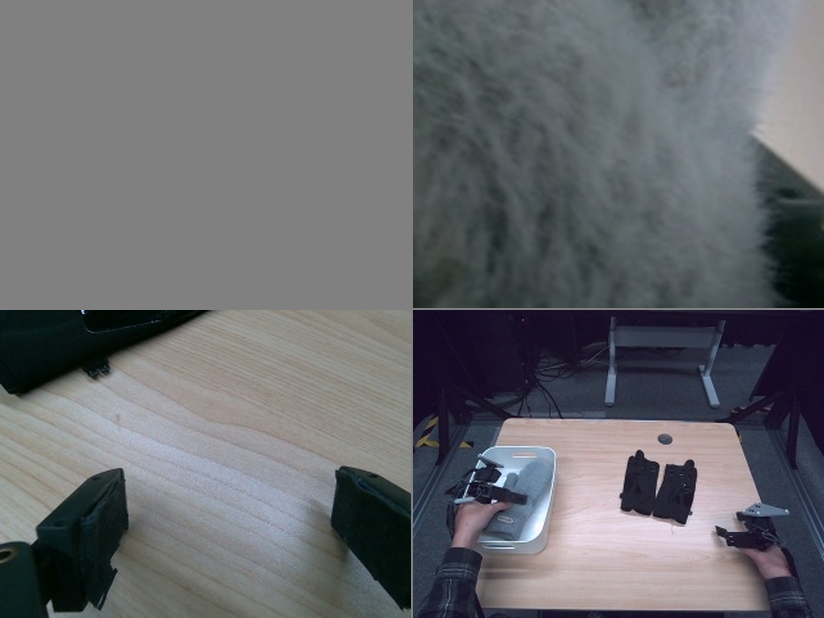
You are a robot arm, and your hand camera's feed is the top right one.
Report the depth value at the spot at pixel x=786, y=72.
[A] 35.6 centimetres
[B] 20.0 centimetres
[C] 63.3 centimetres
B

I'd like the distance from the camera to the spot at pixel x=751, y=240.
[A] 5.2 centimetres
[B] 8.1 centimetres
B

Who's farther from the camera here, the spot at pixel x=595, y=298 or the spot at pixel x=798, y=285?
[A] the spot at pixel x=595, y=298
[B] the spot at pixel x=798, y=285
B

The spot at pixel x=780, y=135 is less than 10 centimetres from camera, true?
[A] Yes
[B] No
B

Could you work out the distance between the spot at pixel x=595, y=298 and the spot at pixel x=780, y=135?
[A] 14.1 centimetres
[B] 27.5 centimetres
A

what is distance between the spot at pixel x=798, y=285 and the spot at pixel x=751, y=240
1.2 centimetres.

